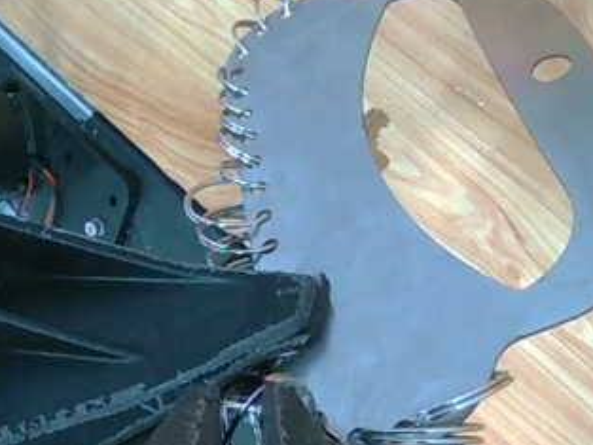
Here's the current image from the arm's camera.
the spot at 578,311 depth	6 in.
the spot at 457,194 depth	12 in.
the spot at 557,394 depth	12 in.
